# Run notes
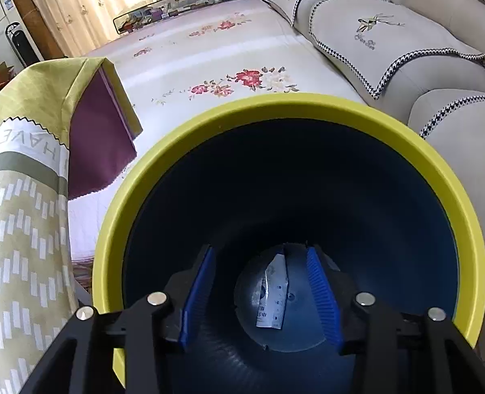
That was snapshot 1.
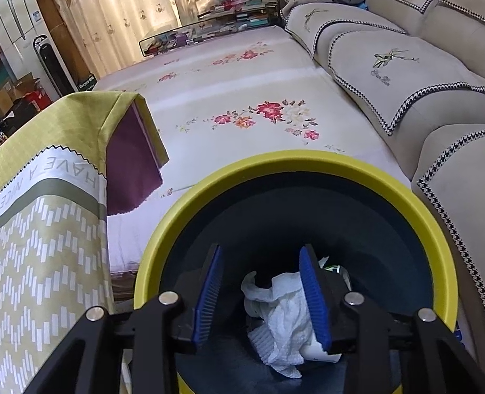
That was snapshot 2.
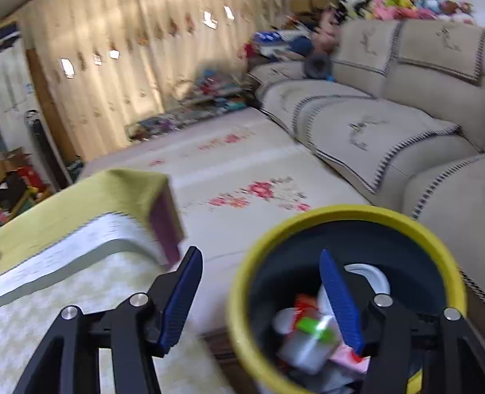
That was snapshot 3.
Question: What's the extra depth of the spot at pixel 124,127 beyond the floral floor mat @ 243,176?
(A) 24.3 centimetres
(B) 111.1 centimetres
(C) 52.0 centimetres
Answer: B

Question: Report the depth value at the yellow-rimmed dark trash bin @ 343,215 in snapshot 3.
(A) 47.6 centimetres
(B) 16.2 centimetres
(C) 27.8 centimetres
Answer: C

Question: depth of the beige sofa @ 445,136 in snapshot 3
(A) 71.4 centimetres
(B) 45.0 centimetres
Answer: A

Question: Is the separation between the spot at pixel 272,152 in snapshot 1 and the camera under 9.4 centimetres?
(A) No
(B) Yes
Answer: A

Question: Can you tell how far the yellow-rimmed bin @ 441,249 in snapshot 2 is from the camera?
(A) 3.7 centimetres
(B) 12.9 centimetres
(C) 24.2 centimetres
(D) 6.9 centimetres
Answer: B

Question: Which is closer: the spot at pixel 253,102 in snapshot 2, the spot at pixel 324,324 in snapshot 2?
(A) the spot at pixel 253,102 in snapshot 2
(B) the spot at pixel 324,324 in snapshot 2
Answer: B

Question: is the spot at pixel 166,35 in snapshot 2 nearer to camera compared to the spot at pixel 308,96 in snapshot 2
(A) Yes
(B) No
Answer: B

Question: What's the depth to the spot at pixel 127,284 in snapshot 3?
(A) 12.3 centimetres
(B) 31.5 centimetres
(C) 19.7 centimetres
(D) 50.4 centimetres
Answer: C

